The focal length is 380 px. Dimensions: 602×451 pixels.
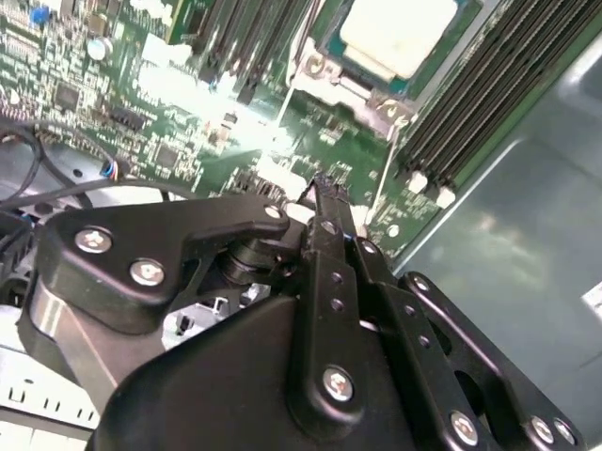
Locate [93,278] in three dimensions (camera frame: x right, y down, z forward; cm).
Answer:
(-3.5, 0.9, 6.3)

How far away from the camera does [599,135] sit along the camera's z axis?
6.30 inches

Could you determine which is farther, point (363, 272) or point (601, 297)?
point (601, 297)

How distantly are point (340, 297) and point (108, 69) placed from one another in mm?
177

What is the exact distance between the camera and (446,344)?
0.338 ft

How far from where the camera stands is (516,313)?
160 millimetres

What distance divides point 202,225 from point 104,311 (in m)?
0.032

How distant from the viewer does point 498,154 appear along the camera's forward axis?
210 millimetres

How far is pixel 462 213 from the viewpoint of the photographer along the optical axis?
0.220 m

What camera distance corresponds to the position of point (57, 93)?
195 mm

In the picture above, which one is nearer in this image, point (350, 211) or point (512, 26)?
point (350, 211)

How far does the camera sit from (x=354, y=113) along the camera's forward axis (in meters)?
0.201

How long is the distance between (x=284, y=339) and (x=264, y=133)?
15.4cm

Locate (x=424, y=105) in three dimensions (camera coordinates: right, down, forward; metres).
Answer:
(0.067, -0.063, 0.199)

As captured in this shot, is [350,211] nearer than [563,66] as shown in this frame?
Yes

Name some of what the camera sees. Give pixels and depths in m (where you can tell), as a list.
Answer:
- silvery cpu cover (388, 111): 0.195 m
- thin wire locking lever (380, 182)

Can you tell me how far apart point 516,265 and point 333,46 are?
5.28 inches

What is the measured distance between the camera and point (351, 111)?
0.201 meters
